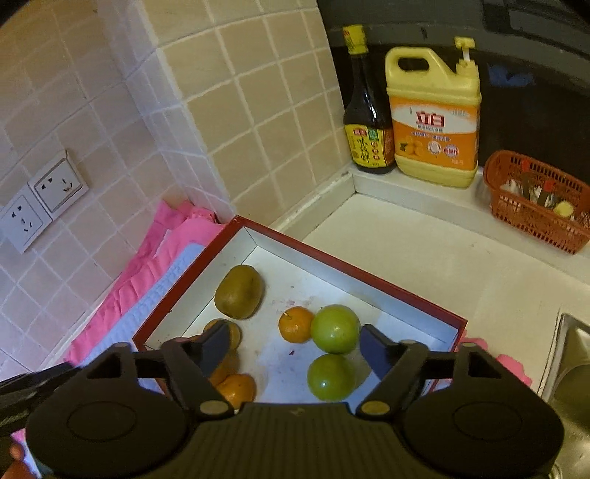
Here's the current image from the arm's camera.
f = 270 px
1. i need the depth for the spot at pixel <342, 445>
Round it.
4 cm from the camera.
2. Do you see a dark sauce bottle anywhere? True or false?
true
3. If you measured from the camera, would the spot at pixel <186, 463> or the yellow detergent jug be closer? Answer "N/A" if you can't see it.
It looks like the spot at pixel <186, 463> is nearer.
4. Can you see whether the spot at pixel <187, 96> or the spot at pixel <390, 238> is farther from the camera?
That would be the spot at pixel <390, 238>.
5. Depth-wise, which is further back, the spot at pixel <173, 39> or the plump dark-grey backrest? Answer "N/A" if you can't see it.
N/A
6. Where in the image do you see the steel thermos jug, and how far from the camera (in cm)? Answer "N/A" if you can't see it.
N/A
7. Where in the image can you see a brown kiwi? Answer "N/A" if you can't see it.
<240, 292>
